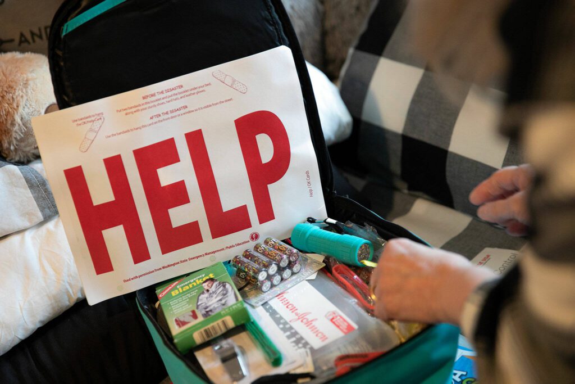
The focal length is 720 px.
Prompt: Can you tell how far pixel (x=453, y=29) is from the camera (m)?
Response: 0.520 m.

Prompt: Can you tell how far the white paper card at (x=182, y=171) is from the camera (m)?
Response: 0.753 m.

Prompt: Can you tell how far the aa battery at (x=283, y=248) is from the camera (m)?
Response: 0.745 m.

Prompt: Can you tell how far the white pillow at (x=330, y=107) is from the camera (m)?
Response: 1.011 m.

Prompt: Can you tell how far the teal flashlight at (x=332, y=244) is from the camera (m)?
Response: 0.731 m.

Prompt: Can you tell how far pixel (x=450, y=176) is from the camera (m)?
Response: 0.973 m.

